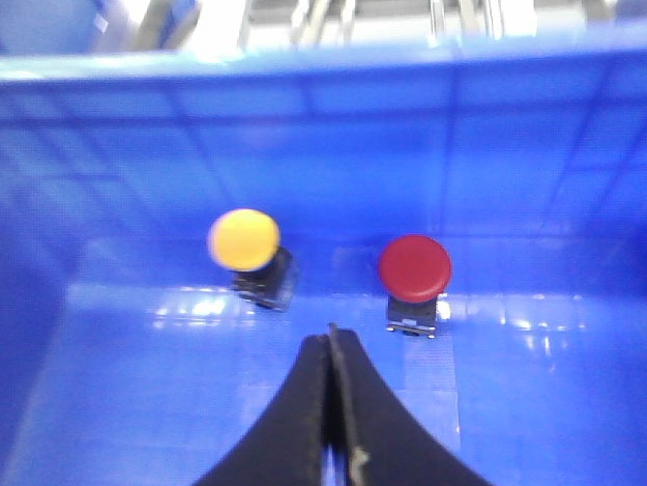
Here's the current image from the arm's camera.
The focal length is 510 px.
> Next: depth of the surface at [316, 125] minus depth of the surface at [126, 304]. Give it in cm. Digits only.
-10.2
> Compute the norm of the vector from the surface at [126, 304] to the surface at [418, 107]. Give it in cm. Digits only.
25.0
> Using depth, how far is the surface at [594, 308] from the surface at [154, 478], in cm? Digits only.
29.4
